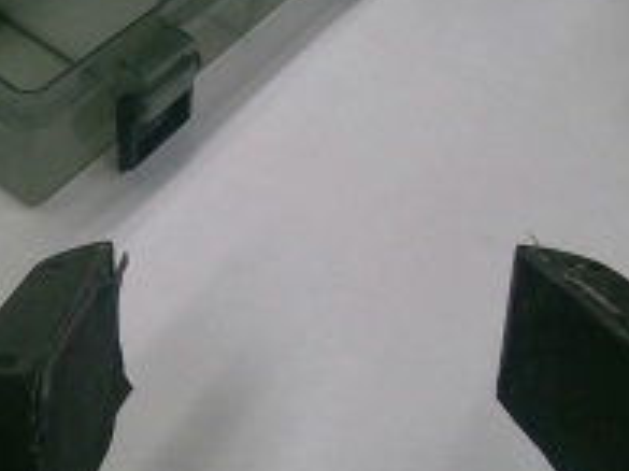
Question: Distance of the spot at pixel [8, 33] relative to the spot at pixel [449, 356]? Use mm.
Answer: about 153 mm

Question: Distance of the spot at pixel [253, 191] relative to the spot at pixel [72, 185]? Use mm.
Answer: about 48 mm

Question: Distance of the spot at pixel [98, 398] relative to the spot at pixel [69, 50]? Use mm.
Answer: about 135 mm

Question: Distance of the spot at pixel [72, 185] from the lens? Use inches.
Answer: about 6.9 in

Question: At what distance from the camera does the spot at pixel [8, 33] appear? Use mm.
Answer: about 198 mm

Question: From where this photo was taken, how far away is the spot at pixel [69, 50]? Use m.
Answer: about 0.195 m

